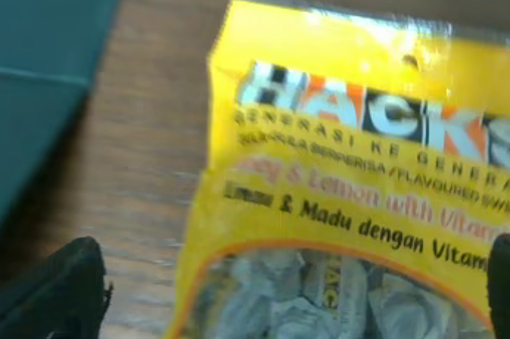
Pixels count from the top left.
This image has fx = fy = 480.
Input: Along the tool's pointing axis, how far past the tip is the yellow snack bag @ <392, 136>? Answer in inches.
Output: 1.9 in.
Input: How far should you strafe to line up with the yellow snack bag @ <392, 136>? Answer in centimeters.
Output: Right: 2.9 cm.
